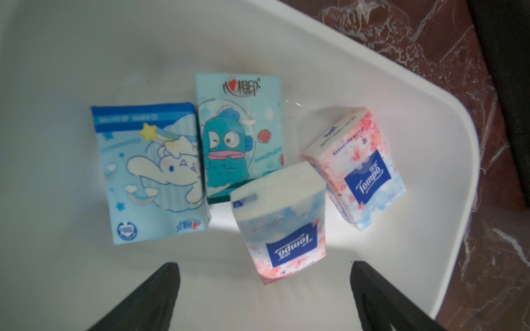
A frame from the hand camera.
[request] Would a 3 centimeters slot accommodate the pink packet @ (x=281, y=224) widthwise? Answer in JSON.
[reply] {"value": false}
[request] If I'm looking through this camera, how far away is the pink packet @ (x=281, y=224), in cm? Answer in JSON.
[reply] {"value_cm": 10}
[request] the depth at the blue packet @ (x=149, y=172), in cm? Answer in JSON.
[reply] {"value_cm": 10}
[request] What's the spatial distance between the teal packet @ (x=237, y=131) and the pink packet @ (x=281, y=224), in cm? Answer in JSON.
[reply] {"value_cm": 6}
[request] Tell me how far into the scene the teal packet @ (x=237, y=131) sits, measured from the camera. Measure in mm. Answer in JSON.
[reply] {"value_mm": 110}
